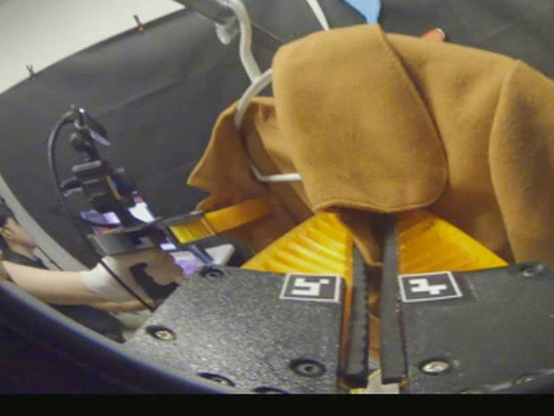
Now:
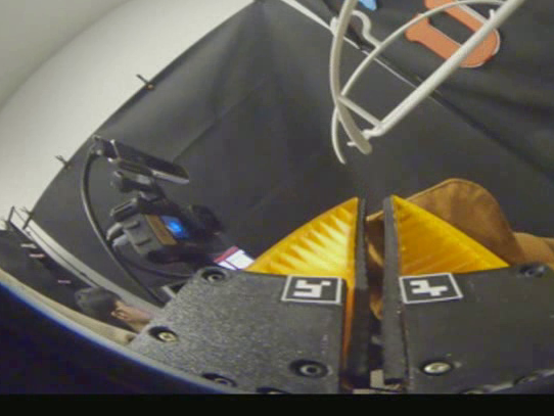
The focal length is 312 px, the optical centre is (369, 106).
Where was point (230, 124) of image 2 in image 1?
[191, 87]
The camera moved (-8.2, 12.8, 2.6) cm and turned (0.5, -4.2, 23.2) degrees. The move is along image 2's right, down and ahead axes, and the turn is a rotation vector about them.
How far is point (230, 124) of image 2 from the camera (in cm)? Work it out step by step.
Same point in image 1: (191, 87)
Lens distortion: too large to triangulate
Estimated depth: about 122.7 cm
